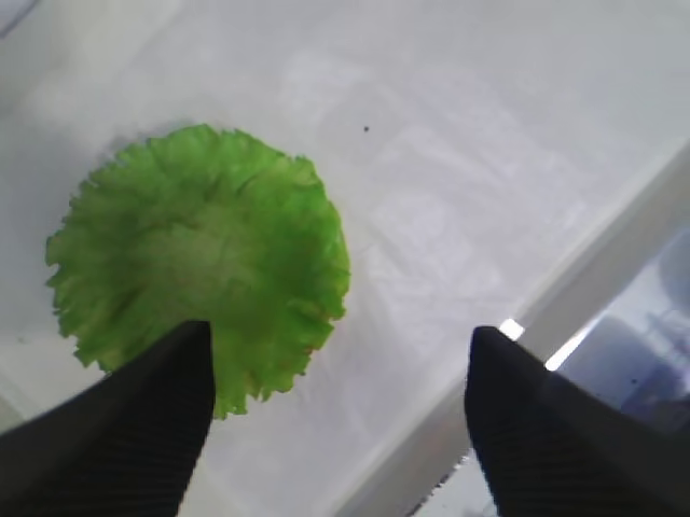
Question: So how far away from us is the spot at (46,200) in this picture (cm)? No need to be exact. Return JSON.
Answer: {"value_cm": 23}

Question: Let me check the distance from the lettuce at (201,260) to the spot at (204,355). Give it in cm. No need to be exact. Return JSON.
Answer: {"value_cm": 10}

Question: Check: the lettuce at (201,260) nearer than 30 centimeters to camera? Return JSON.
Answer: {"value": true}

Question: Which is the far one, the spot at (660,182) or the spot at (232,144)? Return JSON.
Answer: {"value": "spot at (660,182)"}

